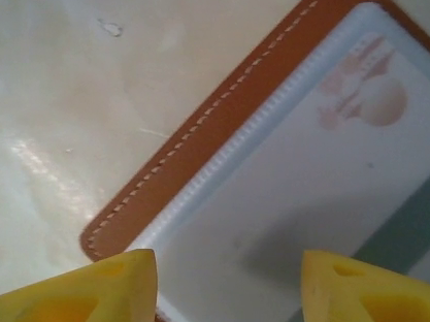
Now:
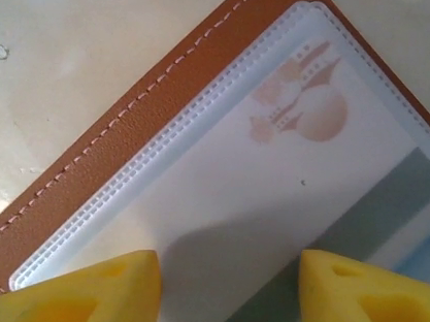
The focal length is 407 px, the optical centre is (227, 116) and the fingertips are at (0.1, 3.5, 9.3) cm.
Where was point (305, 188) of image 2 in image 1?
[372, 171]
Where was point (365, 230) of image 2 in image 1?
out of view
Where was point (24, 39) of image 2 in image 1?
[134, 19]
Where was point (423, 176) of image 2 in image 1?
out of view
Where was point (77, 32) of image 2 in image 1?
[179, 13]
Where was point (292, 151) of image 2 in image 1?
[357, 136]
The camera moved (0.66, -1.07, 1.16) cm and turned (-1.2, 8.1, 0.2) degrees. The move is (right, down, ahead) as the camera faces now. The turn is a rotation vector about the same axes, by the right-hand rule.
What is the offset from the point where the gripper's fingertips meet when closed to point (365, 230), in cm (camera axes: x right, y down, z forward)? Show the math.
Same point in image 1: out of view, so can't triangulate
Depth ≈ 9.4 cm
Right of the camera = (x − centre x) × depth / focal length = (365 − 227) × 9.4 / 407 = 3.2 cm
Down from the camera = (y − centre y) × depth / focal length = (230 − 116) × 9.4 / 407 = 2.6 cm
From the fingertips = (right, down, depth) − fingertips = (3.2, 2.6, 9.4) − (0.1, 3.5, 9.3) = (3.1, -0.9, 0.1) cm
Between the fingers? maybe
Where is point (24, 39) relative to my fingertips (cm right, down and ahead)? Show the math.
Same point in image 1: (134, 19)
Lens distortion: small
With the camera's turn undone = (134, 19) rotated by (1.2, -8.1, -0.2) degrees = (70, 6)
Disparity in x = 70 − 24 = 46 px
Pixels from centre = 70 − 227 = -157 px
Depth = (focal length × move right − pixels from centre × move ahead) / disparity = (407 × 0.66 − (-157) × 1.16) / 46 = (268.62 − (-182.12)) / 46 = 450.74 / 46 = 9.8 cm
Right of the camera = (x − centre x) × depth / focal length = (24 − 227) × 9.8 / 407 = -4.9 cm
Down from the camera = (y − centre y) × depth / focal length = (39 − 116) × 9.8 / 407 = -1.9 cm
From the fingertips = (right, down, depth) − fingertips = (-4.9, -1.9, 9.8) − (0.1, 3.5, 9.3) = (-5.0, -5.4, 0.5) cm
Between the fingers? no
